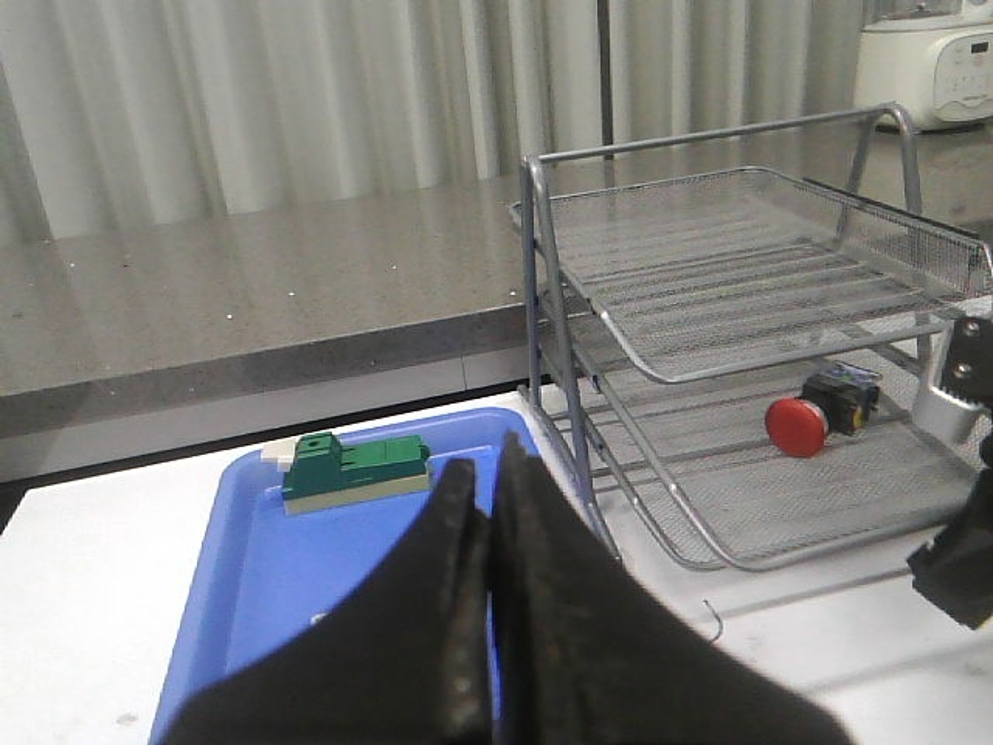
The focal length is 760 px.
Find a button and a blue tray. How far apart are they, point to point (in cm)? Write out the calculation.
Button: pixel (820, 415), depth ≈ 56.5 cm
Blue tray: pixel (264, 575), depth ≈ 55.7 cm
Gap across the image ≈ 42.3 cm
Depth gap = 56.5 - 55.7 = 0.8 cm
Distance = sqrt(gap across the image^2 + depth gap^2) = sqrt(42.3^2 + 0.8^2) = 42.3 cm
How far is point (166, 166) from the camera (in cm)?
117.6
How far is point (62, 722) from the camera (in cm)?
45.4
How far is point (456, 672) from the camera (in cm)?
6.5
